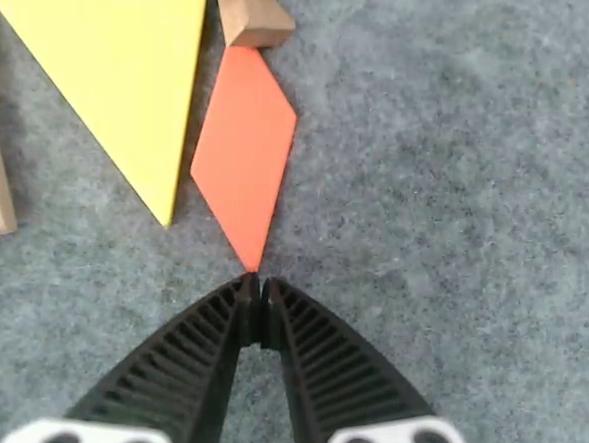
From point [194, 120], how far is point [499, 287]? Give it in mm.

They're about 113 millimetres apart.

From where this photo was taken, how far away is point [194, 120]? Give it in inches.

About 5.3 inches from the camera.

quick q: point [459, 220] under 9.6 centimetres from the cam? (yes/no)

No.

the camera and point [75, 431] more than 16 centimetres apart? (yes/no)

No.

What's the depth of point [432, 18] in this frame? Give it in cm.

Maybe 15.2 centimetres.

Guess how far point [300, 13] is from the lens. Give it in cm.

14.3 centimetres.

